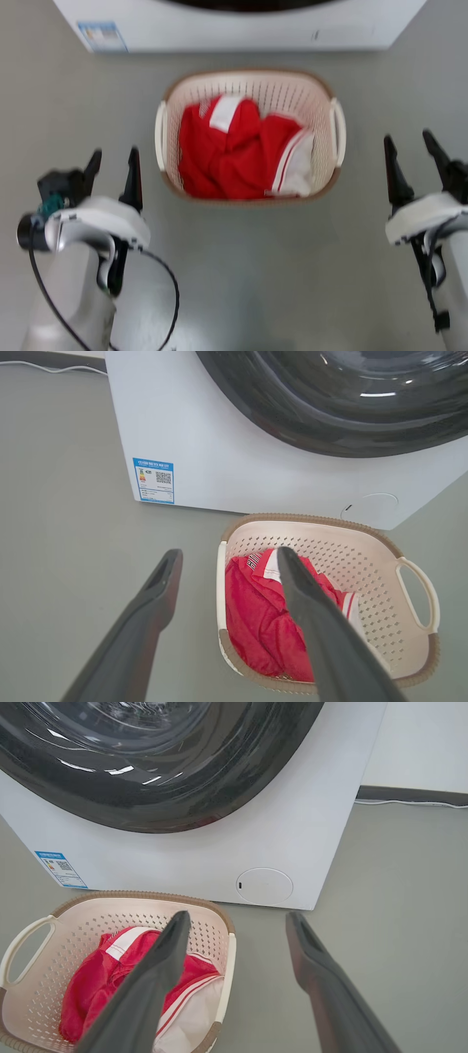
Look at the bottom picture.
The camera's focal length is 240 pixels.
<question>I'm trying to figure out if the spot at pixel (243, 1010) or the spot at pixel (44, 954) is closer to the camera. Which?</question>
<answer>The spot at pixel (44, 954).</answer>
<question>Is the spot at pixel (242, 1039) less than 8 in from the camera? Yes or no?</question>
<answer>No.</answer>
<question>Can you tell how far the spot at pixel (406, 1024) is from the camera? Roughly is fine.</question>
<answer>14 in.</answer>
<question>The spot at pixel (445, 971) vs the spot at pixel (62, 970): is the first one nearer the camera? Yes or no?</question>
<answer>No.</answer>
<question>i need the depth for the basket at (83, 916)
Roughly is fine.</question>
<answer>15 in.</answer>
